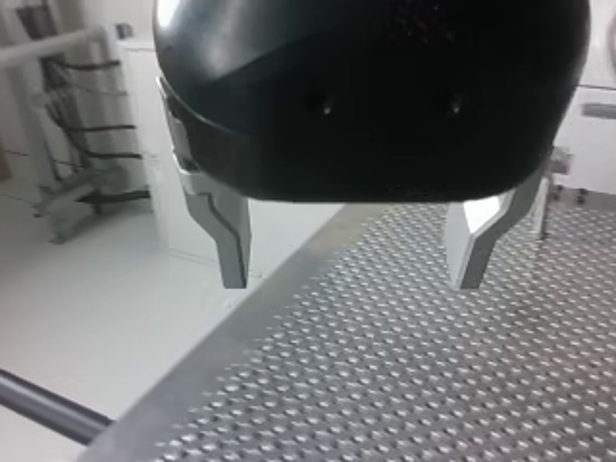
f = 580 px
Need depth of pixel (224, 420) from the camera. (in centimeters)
46.9 cm.

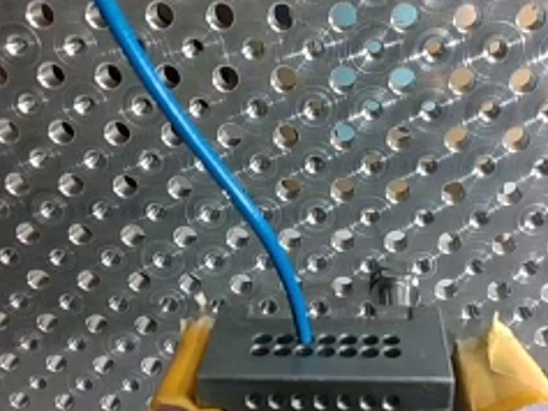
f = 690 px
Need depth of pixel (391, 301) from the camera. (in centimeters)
25.7 cm.

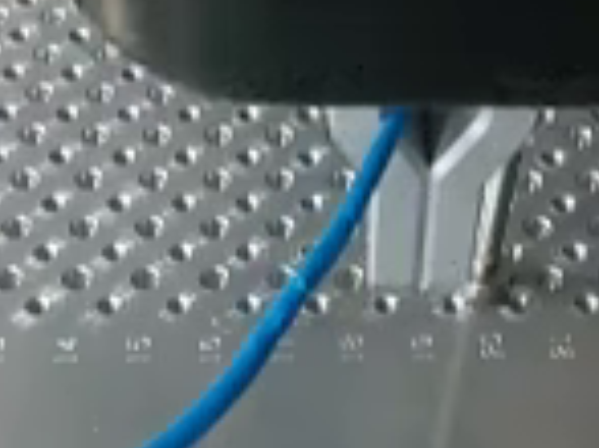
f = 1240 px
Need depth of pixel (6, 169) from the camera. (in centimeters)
39.3 cm.

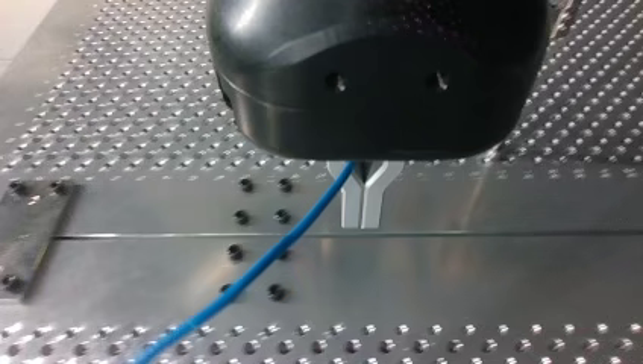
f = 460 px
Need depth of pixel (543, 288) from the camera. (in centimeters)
29.6 cm.

